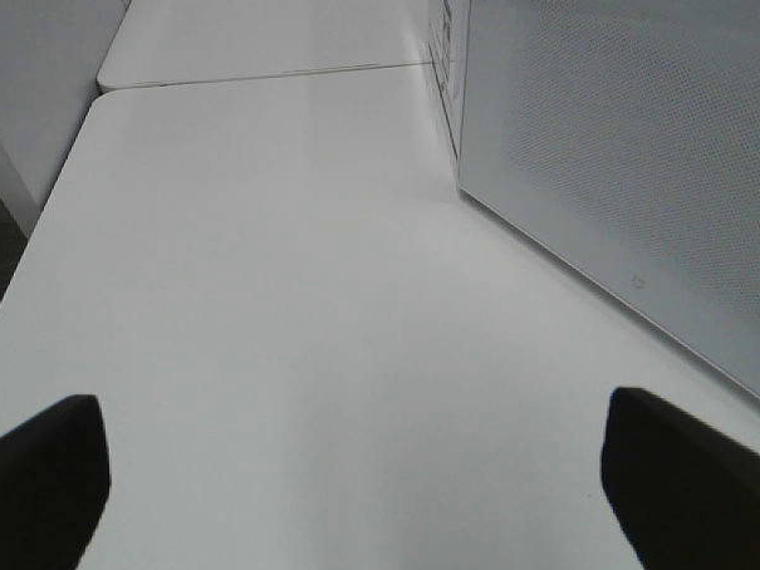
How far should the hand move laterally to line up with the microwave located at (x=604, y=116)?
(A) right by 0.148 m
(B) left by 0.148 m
A
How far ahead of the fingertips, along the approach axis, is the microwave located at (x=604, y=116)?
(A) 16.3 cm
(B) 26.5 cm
B
